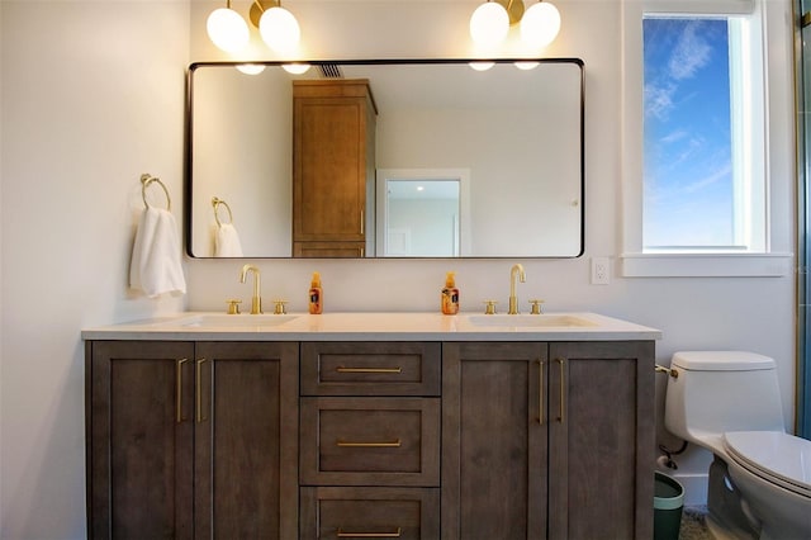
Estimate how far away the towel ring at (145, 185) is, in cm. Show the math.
Endpoints: (147, 173), (147, 209)
Real size ≈ 13.5 cm
Size in the image = 209 − 173 = 36 px
Focal length ≈ 380 px
Depth = focal length × real size / size in the image = 380 × 13.5 / 36 = 142.5 cm
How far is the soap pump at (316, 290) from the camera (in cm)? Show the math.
Endpoints: (316, 271), (316, 314)
Real size ≈ 18.5 cm
Size in the image = 314 − 271 = 43 px
Depth = focal length × real size / size in the image = 380 × 18.5 / 43 = 163.5 cm
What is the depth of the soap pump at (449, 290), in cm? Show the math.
Endpoints: (450, 271), (449, 315)
Real size ≈ 18.5 cm
Size in the image = √((450 − 449)² + (315 − 271)²) = 44 px
Depth = focal length × real size / size in the image = 380 × 18.5 / 44 = 159.8 cm
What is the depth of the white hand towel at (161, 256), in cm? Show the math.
Endpoints: (149, 207), (158, 296)
Real size ≈ 31.7 cm
Size in the image = √((158 − 149)² + (296 − 207)²) = 89 px
Depth = focal length × real size / size in the image = 380 × 31.7 / 89 = 135.3 cm
